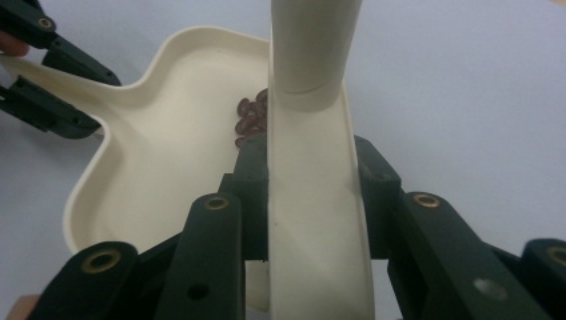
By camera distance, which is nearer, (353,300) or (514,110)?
(353,300)

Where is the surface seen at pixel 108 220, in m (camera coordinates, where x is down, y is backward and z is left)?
(0.033, -0.157, 0.095)

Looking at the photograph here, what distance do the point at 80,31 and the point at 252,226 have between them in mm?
256

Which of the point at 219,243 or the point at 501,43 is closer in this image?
the point at 219,243

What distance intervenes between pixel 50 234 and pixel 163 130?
3.29 inches

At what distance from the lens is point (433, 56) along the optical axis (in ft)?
0.785

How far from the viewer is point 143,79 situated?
7.07 inches

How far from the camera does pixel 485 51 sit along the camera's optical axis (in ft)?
0.804

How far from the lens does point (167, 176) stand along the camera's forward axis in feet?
0.571

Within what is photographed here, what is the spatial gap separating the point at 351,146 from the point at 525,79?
23.0 cm

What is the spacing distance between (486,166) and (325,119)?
153mm

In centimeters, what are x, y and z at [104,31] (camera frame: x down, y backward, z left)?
(-10.7, -24.0, 14.8)

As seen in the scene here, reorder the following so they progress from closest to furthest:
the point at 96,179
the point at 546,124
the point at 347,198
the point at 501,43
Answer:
1. the point at 347,198
2. the point at 96,179
3. the point at 546,124
4. the point at 501,43

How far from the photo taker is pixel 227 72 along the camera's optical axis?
21.8 cm

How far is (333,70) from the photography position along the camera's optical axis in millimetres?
87

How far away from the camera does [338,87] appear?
96 millimetres

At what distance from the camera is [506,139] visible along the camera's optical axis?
0.200 meters

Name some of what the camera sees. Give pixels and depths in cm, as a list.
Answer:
- cream brush (314, 200): 8.1 cm
